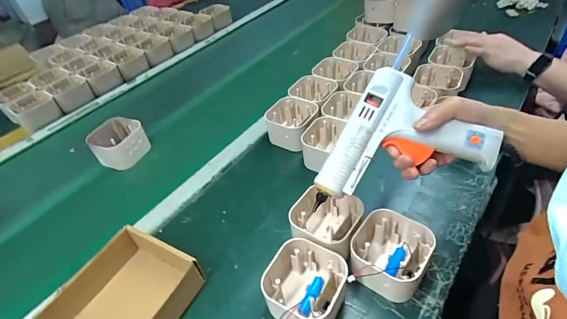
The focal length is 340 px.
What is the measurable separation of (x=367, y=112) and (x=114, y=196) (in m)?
0.485

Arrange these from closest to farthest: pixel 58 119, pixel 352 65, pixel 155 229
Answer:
pixel 155 229 < pixel 352 65 < pixel 58 119

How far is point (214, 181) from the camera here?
600 millimetres

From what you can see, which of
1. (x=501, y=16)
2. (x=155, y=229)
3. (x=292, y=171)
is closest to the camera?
(x=155, y=229)

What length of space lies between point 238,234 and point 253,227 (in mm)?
25

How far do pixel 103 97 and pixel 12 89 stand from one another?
22.6cm

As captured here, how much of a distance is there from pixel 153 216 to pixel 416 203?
16.71 inches

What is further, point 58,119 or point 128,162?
point 58,119

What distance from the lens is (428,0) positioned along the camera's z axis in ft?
3.016

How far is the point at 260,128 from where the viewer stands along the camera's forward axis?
688 mm

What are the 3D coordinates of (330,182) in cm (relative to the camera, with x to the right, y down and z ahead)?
(5.4, 2.7, 38.9)

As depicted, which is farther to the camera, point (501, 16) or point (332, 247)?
point (501, 16)

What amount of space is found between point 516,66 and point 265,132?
0.516 meters

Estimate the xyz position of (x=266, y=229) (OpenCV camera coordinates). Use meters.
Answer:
(-0.026, 0.109, 0.520)

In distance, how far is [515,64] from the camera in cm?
66.2

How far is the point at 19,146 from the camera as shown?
74.1cm

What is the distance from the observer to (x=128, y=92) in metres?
0.890

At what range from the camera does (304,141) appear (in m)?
0.581

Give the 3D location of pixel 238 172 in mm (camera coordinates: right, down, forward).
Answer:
(-82, 24, 611)

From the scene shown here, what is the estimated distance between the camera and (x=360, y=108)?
1.327 ft

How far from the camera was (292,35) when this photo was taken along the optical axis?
102.8 centimetres

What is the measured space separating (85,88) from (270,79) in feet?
1.597

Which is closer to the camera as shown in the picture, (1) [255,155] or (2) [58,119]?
(1) [255,155]
